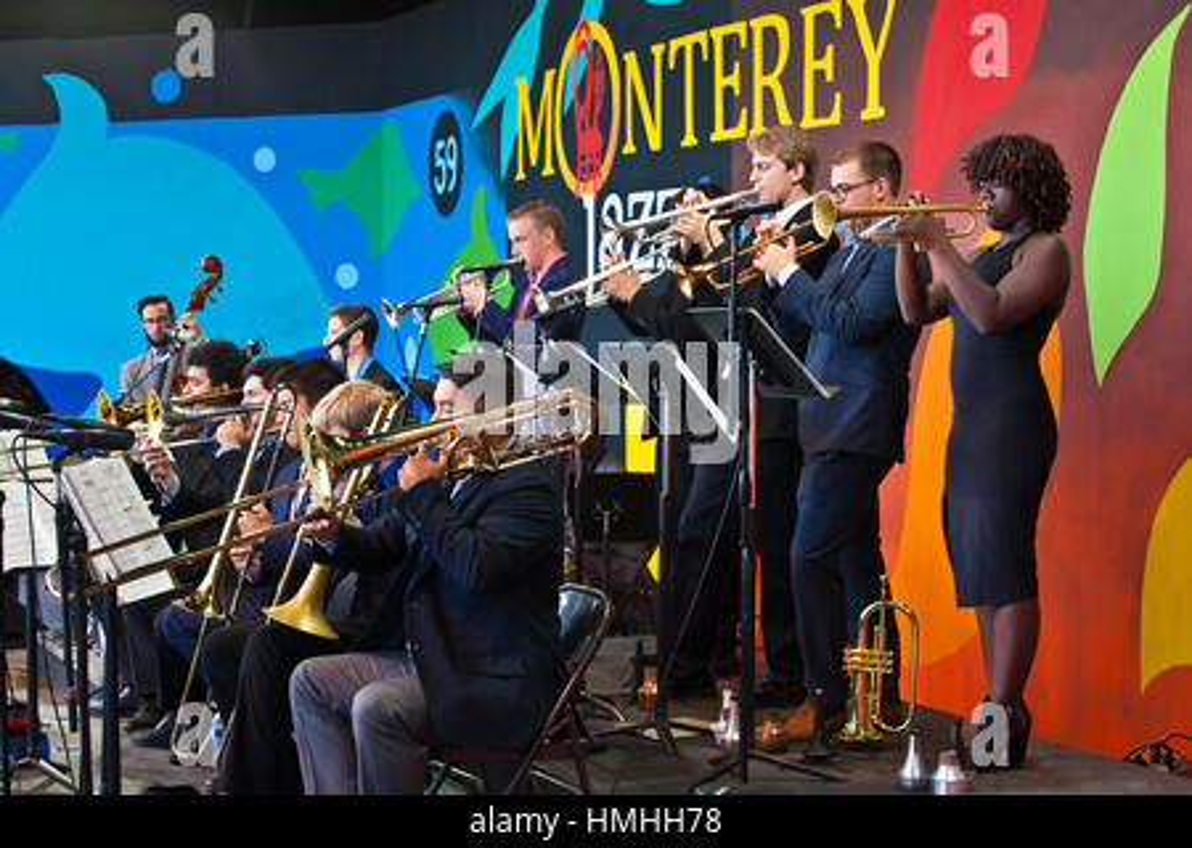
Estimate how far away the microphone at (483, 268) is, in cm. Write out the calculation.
Opposite edges: (452, 275), (524, 262)
Actual span across the line of sight ≈ 29.0 cm
Apparent span = √((524 - 452)² + (275 - 262)²) = 73 px
Focal length ≈ 1380 px
Distance = focal length × actual span / apparent span = 1380 × 29.0 / 73 = 548.2 cm
